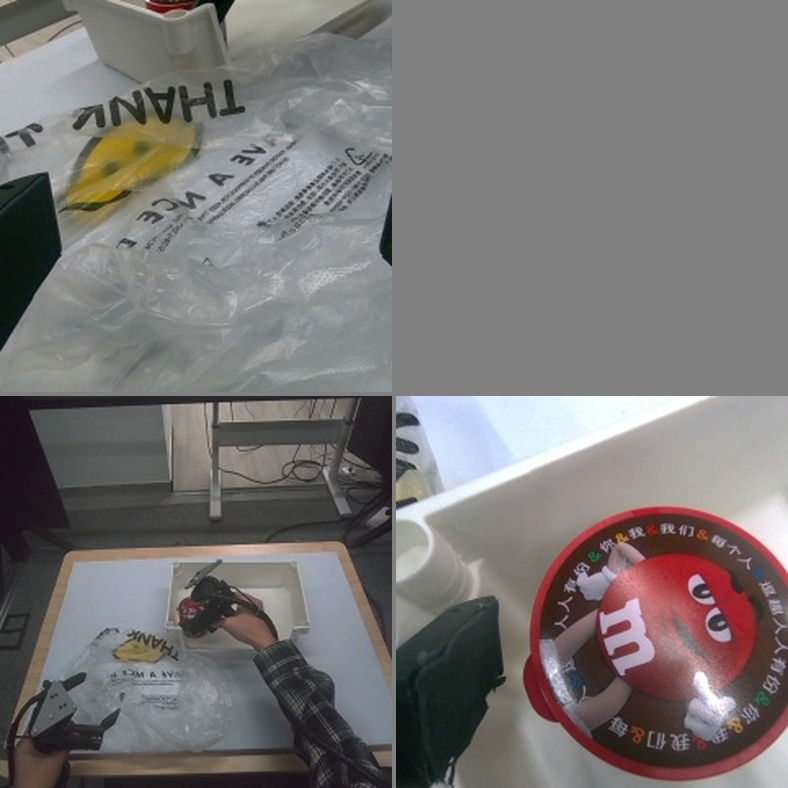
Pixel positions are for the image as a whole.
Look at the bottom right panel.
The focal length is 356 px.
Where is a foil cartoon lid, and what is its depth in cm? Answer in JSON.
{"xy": [671, 641], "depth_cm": 7.7}
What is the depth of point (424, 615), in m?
0.09
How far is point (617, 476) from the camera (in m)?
0.11
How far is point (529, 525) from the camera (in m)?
0.11
